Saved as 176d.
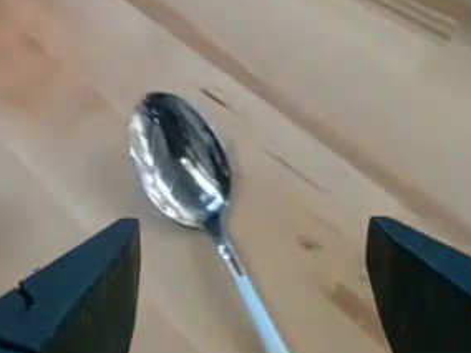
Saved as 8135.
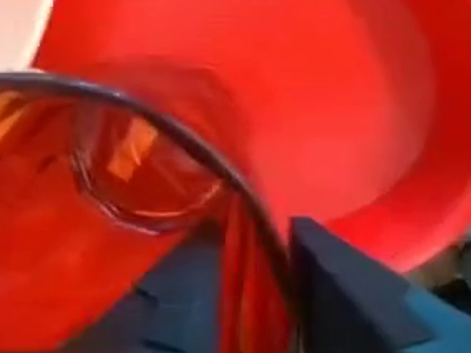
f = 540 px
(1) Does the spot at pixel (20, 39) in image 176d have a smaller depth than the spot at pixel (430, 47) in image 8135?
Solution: No
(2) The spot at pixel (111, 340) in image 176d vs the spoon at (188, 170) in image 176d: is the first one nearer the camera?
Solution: Yes
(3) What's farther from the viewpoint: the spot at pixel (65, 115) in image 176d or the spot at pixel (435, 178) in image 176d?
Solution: spot at pixel (65, 115) in image 176d
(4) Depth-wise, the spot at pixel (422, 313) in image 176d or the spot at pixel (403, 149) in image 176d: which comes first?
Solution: spot at pixel (422, 313) in image 176d
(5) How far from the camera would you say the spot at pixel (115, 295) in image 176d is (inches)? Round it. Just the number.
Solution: 3
